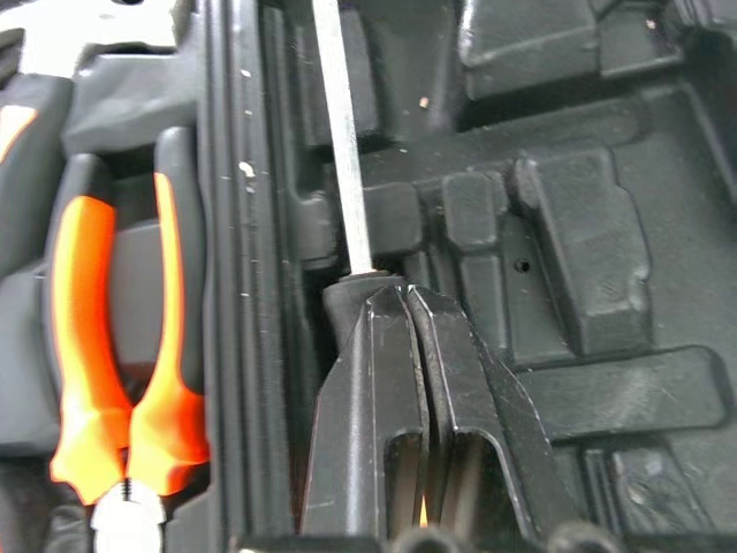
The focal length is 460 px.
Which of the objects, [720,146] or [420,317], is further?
[720,146]

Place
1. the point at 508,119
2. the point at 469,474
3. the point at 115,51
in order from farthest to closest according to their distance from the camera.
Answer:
1. the point at 115,51
2. the point at 508,119
3. the point at 469,474

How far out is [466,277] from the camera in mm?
111

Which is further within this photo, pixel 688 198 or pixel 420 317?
pixel 688 198

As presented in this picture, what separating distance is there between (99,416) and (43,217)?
7.0 cm

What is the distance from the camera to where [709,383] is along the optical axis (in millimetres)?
106

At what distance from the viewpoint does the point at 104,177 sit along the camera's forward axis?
14.6 centimetres

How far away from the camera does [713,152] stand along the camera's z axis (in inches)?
4.52

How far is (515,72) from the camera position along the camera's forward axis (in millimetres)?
120

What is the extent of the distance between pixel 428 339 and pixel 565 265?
0.162 feet

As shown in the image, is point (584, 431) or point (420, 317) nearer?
point (420, 317)

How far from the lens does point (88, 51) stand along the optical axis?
15.7 cm

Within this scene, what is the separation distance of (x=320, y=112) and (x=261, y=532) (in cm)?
11.2

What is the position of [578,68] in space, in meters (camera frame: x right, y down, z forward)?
(0.056, -0.055, 0.118)

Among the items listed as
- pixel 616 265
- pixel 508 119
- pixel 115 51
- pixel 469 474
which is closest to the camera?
pixel 469 474

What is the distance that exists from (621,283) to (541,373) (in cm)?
2.9

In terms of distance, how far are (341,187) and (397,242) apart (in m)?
0.021

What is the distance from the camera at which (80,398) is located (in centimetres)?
12.1

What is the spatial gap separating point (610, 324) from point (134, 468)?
0.120m

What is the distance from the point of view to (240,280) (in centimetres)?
11.7

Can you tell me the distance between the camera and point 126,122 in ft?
0.469

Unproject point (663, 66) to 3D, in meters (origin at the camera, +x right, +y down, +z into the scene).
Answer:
(0.078, -0.056, 0.117)

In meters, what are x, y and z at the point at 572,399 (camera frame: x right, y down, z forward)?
(0.051, 0.030, 0.111)
